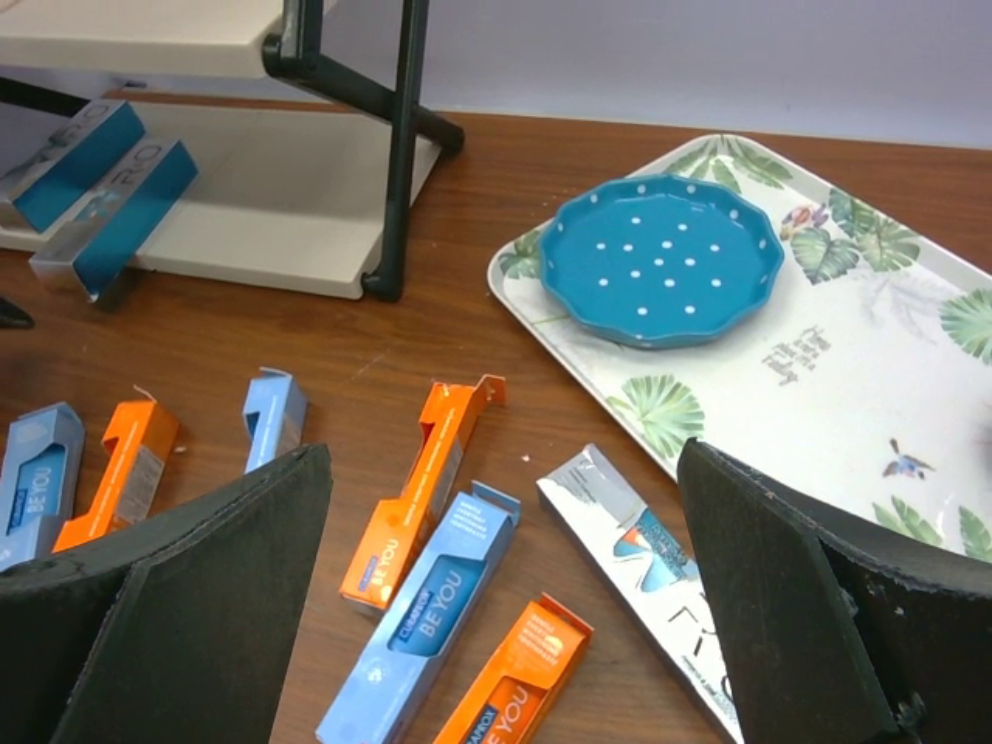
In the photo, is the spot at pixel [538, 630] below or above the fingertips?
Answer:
Below
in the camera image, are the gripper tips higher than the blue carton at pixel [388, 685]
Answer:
Yes
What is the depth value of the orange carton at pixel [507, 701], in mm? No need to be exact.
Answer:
328 mm
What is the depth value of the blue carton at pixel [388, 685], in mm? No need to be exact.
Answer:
333 mm
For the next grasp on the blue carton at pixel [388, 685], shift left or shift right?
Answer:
Left
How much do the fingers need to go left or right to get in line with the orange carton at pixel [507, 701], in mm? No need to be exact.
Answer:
Right: 1 mm
